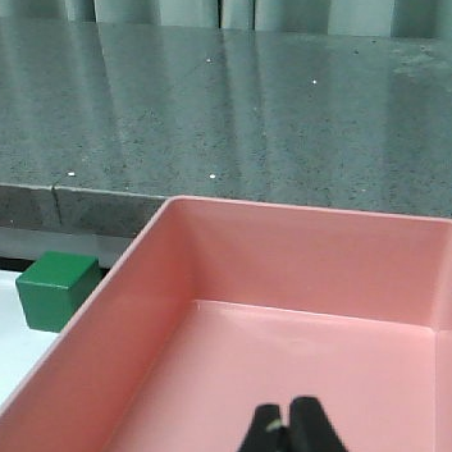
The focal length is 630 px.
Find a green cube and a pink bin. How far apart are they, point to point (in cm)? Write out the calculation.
Green cube: pixel (60, 279), depth ≈ 51.0 cm
Pink bin: pixel (240, 305), depth ≈ 55.8 cm
Gap in the image plane ≈ 14.3 cm
Depth gap = 55.8 - 51.0 = 4.8 cm
Total distance = sqrt(gap in the image plane^2 + depth gap^2) = sqrt(14.3^2 + 4.8^2) = 15.1 cm
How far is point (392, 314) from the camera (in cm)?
53.8
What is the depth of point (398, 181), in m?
0.573
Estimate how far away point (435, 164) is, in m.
0.605
